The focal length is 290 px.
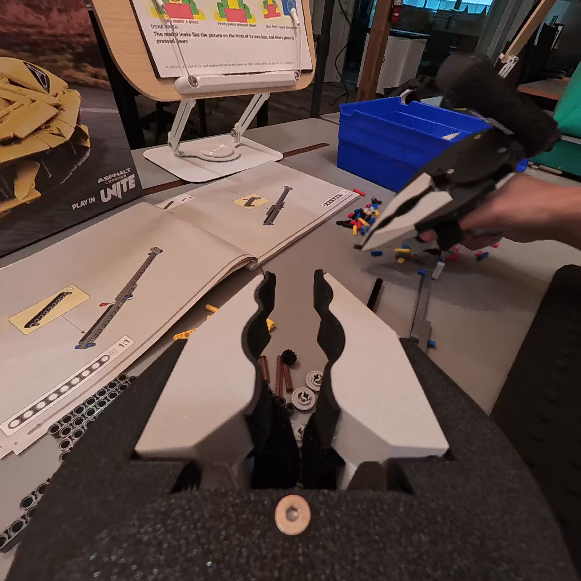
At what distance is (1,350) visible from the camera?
0.24m

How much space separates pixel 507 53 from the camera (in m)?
1.19

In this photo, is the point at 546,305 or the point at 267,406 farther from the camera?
the point at 546,305

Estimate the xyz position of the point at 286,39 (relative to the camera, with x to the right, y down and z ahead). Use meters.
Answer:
(-0.005, -0.395, 0.495)

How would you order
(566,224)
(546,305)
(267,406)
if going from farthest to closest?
(546,305)
(566,224)
(267,406)

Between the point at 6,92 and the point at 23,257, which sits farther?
the point at 23,257

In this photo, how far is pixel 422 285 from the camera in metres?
0.34

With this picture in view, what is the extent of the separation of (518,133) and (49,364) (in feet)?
1.42

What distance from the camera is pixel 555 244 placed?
44.6 centimetres

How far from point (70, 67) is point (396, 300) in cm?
41.7

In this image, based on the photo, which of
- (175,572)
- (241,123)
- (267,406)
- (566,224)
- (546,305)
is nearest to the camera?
(175,572)

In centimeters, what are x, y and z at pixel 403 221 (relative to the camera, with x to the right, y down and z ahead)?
(11.8, -7.0, 30.8)

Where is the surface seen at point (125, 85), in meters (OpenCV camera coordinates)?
(-0.893, -1.104, 1.706)

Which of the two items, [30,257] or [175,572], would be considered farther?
[30,257]

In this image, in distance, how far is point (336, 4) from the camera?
459.5cm

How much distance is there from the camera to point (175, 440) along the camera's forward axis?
64mm

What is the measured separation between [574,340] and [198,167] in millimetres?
571

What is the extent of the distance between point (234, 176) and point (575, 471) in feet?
1.77

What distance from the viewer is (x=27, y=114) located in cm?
30.3

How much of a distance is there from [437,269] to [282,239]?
0.633 feet

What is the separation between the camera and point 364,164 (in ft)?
1.82

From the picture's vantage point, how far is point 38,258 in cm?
32.1

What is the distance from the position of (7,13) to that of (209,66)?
207mm
